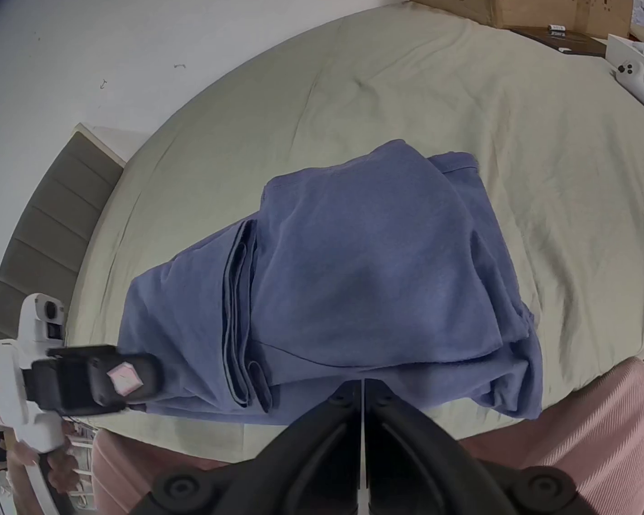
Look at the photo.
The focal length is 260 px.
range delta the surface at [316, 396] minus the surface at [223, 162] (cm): -23
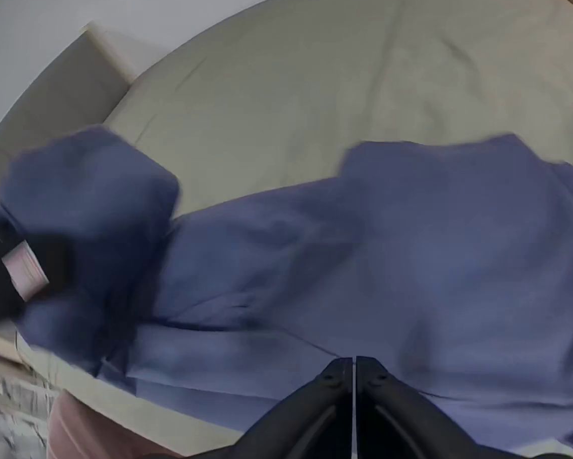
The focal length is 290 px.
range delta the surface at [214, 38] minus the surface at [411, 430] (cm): 69
